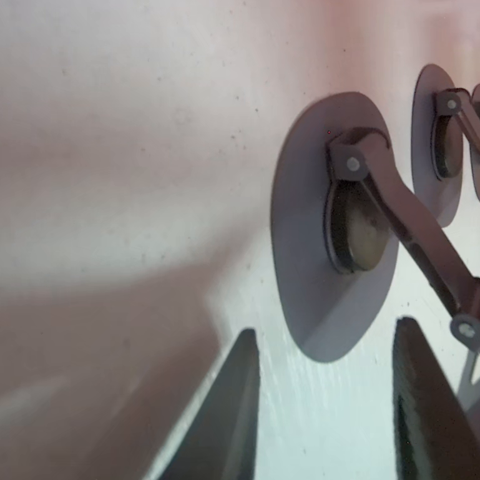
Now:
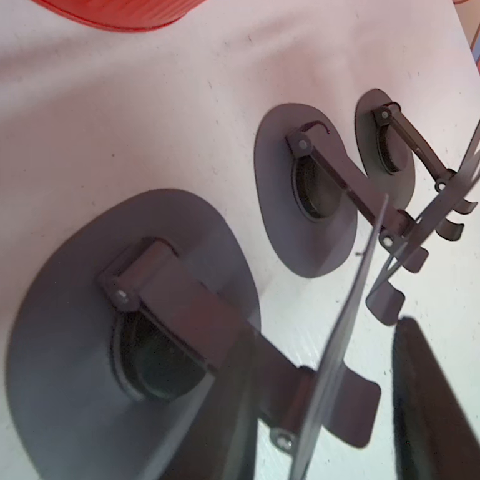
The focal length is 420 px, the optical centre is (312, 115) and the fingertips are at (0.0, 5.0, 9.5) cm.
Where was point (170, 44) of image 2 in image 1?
out of view
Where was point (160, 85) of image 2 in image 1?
[374, 6]
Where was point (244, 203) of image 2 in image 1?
[403, 137]
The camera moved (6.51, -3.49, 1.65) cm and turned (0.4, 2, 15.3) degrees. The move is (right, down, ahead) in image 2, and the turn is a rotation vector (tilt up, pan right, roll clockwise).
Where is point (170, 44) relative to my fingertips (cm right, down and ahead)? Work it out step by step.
Same point in image 1: out of view, so can't triangulate
Depth by eye ≈ 16.8 cm
Right of the camera = (x - centre x) * depth / focal length = (170 - 312) * 16.8 / 420 = -5.7 cm
Down from the camera = (y - centre y) * depth / focal length = (44 - 115) * 16.8 / 420 = -2.8 cm
From the fingertips = (right, down, depth) - fingertips = (-5.7, -2.8, 16.8) - (0.0, 5.0, 9.5) = (-5.7, -7.8, 7.3) cm
Would the fingertips close on that exact spot? no
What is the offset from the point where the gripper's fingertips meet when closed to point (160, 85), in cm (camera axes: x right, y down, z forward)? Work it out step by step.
Same point in image 1: (374, 6)
Lens distortion: small
Without the rotation = (374, 6) rotated by (-0.4, -2, -15.3) degrees = (329, -1)
Disparity in x = 329 - 160 = 169 px
Pixels from centre = 329 - 312 = 17 px
Depth = (focal length * move right - pixels from centre * move ahead) / disparity = (420 * 6.51 - 17 * 1.65) / 169 = (2734.2 - 28.05) / 169 = 2706.15 / 169 = 16.0 cm
Right of the camera = (x - centre x) * depth / focal length = (160 - 312) * 16.0 / 420 = -5.8 cm
Down from the camera = (y - centre y) * depth / focal length = (85 - 115) * 16.0 / 420 = -1.1 cm
From the fingertips = (right, down, depth) - fingertips = (-5.8, -1.1, 16.0) - (0.0, 5.0, 9.5) = (-5.8, -6.1, 6.5) cm
Would the fingertips close on that exact spot? no
